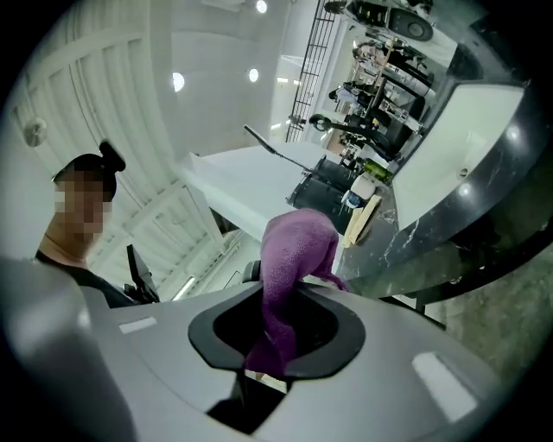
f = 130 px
> Would you say the point at (300,190) or the point at (179,252) is farther from the camera?
The point at (179,252)
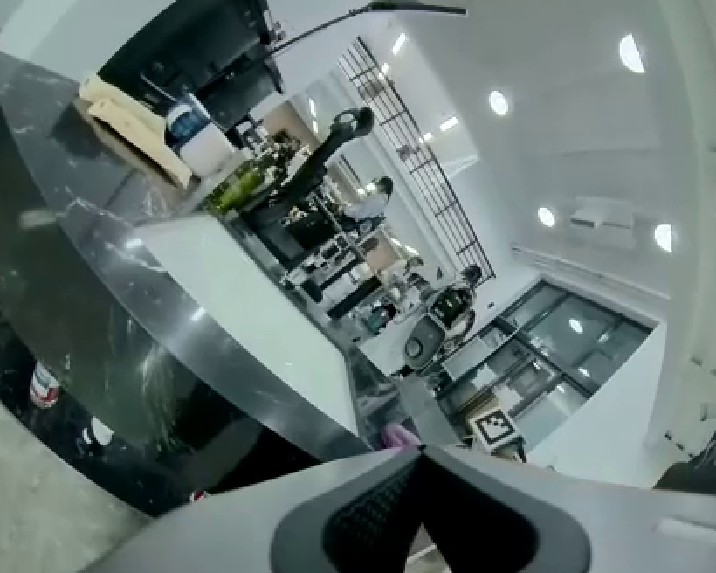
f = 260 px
> Would you say the point at (474,360) or the point at (585,220) is farther from the camera?
The point at (474,360)
